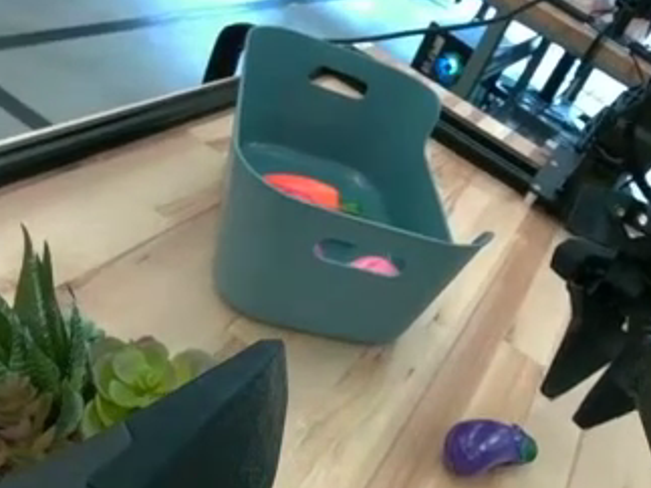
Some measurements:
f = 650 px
the depth at the teal tupperware bin at (321, 265)? Answer: approx. 42.3cm
From this vantage point, how far off is the purple eggplant toy at (490, 450)? Answer: approx. 41.6cm
From where this photo was taken, how far away is the spot at pixel (381, 7)? Answer: approx. 421.2cm
For this image, determine the depth of the spot at pixel (117, 35). Answer: approx. 267.1cm
Which of the two, the spot at pixel (77, 228) or the spot at pixel (335, 55), is further from the camera? Answer: the spot at pixel (335, 55)
Which is more close to camera, the spot at pixel (315, 299) or the spot at pixel (432, 150)? Answer: the spot at pixel (315, 299)
depth of the spot at pixel (335, 27) Answer: approx. 353.3cm
